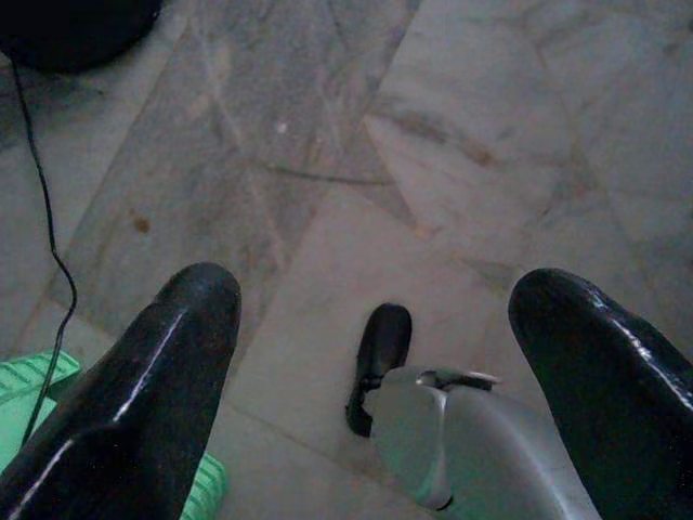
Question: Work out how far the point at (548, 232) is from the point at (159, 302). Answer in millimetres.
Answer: about 713 mm

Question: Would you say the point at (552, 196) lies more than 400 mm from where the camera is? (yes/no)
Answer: yes

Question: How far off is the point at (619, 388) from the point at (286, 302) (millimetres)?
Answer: about 640 mm

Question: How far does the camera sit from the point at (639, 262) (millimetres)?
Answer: about 702 mm

